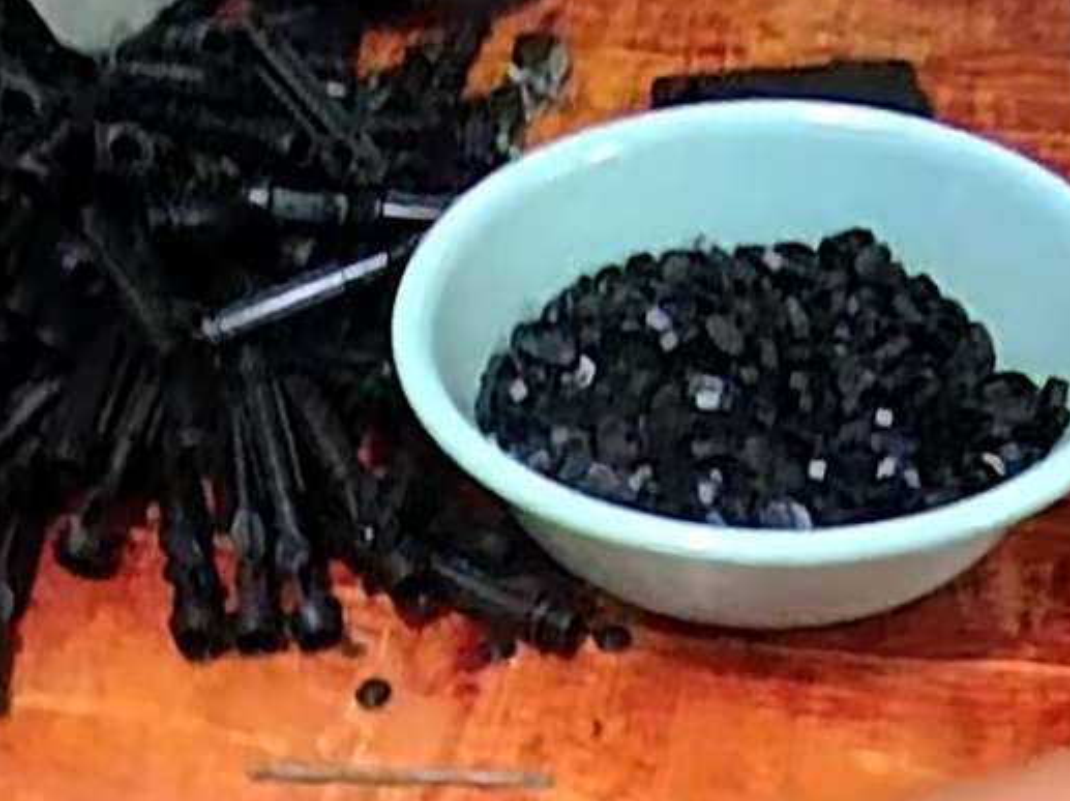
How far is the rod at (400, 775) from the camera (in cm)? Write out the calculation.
Edge pixels: (248, 773), (553, 782)
Actual size ≈ 11.8 cm
Size in pixels = √((553 − 248)² + (782 − 773)²) = 305 px
Focal length ≈ 1440 px
Distance from the camera = focal length × actual size ÷ size in pixels = 1440 × 11.8 ÷ 305 = 55.7 cm
